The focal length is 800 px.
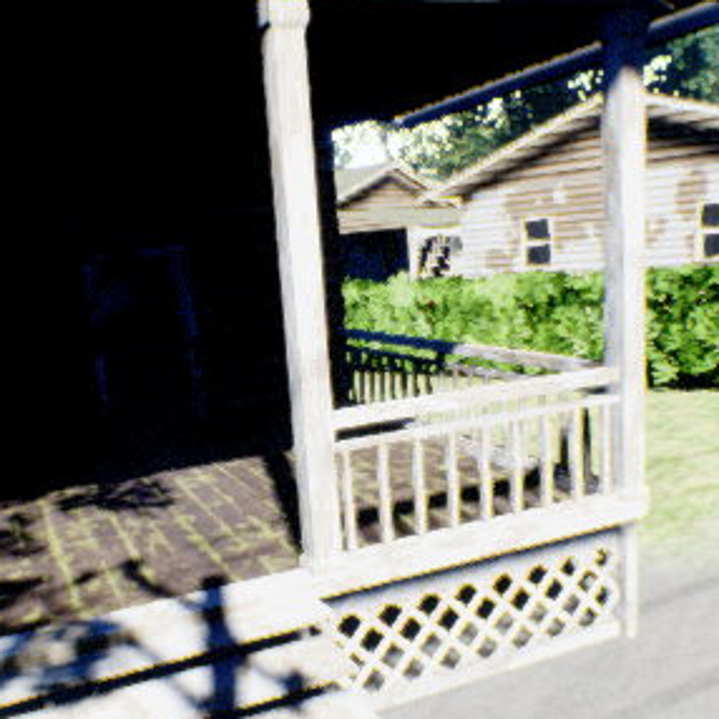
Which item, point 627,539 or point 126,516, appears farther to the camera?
point 126,516

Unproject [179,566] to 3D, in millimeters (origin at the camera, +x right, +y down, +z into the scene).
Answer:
(-1267, 1455, 5446)

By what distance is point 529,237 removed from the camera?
29.9 meters

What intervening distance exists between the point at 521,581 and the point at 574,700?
2.76 ft

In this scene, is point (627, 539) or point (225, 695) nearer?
point (225, 695)

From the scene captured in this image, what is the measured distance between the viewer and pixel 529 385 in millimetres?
5667

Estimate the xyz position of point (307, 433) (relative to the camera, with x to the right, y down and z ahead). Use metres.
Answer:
(-0.33, 0.47, 4.89)

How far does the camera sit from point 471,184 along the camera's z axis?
85.9ft

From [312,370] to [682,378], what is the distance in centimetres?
1226

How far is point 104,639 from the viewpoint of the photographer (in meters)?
4.31

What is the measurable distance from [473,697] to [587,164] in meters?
20.7

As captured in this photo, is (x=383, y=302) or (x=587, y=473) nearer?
(x=587, y=473)

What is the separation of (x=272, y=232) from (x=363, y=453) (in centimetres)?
322

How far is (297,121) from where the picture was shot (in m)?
4.69

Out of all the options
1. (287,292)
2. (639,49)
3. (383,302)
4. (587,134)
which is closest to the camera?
(287,292)

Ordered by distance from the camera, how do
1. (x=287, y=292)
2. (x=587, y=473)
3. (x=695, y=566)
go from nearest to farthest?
(x=287, y=292)
(x=587, y=473)
(x=695, y=566)

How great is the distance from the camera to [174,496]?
712 cm

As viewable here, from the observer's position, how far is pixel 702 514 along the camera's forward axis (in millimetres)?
8855

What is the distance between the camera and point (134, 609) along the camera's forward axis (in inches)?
181

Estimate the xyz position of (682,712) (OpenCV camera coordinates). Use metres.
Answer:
(2.04, 2.27, 5.24)

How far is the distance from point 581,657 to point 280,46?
4.67 metres

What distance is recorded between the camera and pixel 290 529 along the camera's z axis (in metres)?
6.10

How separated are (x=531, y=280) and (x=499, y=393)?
38.7 feet
